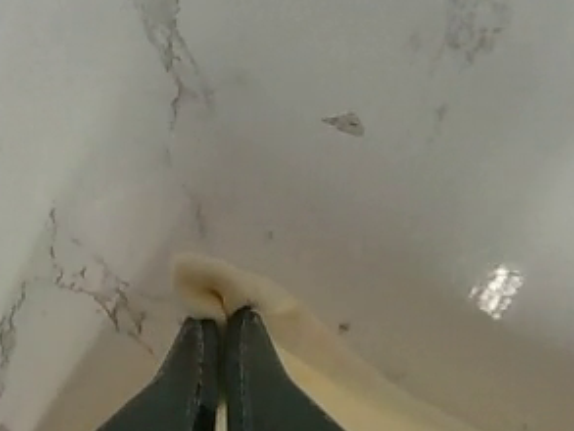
Of the spot at pixel (124, 312) and the spot at pixel (243, 400), the one nearer the lens is the spot at pixel (243, 400).
In camera coordinates, the spot at pixel (200, 226) has a depth of 8.3 inches.
In this image, the depth of the spot at pixel (85, 234) is roughly 8.0 inches.
Weighing the spot at pixel (349, 390) against the spot at pixel (16, 238) for camera distance, the nearer is the spot at pixel (16, 238).
